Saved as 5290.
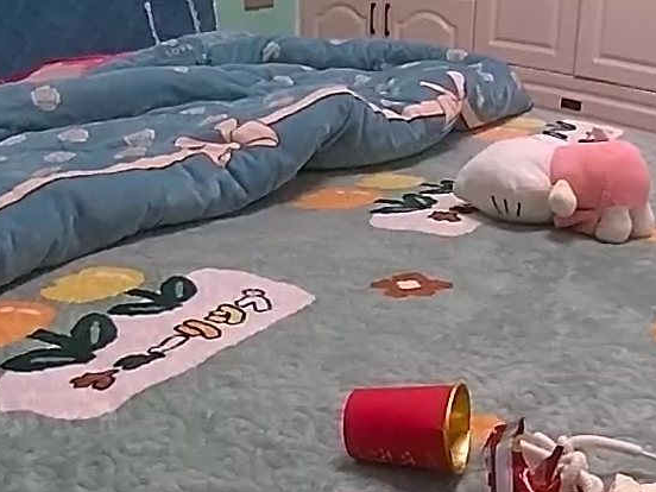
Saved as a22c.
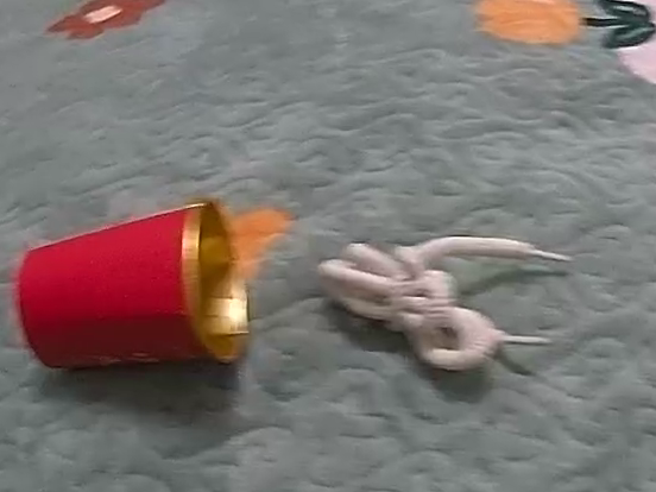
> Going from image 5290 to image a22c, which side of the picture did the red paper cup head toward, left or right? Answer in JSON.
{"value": "left"}
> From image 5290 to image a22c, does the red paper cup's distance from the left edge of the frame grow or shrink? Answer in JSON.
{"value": "shrink"}
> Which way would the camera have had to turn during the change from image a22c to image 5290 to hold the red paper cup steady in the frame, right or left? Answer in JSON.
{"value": "right"}
